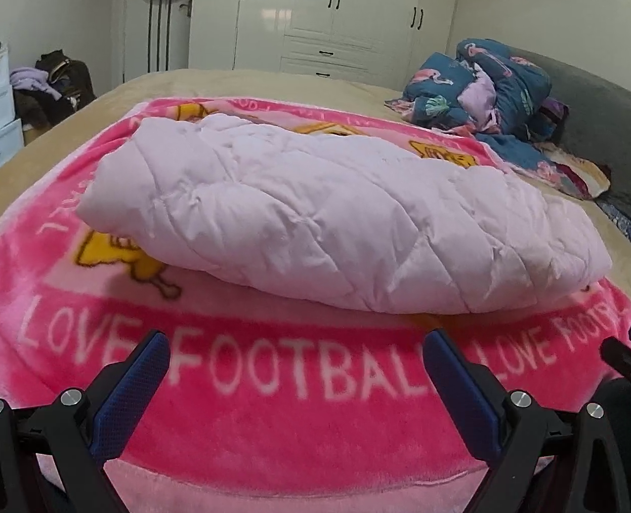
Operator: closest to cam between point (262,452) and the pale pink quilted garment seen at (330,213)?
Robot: point (262,452)
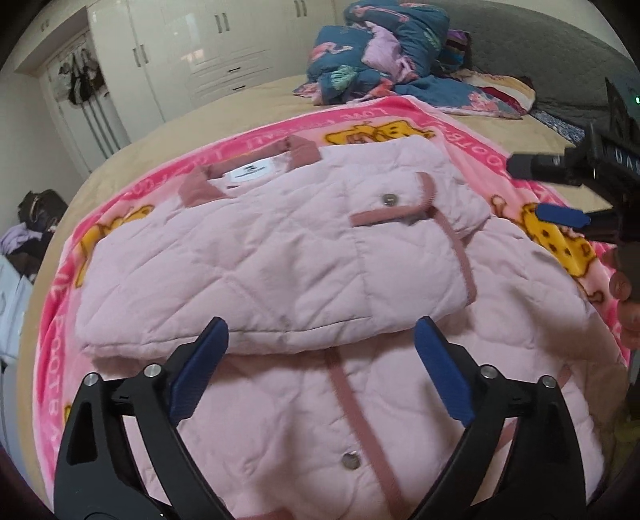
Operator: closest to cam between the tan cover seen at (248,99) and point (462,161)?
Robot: point (462,161)
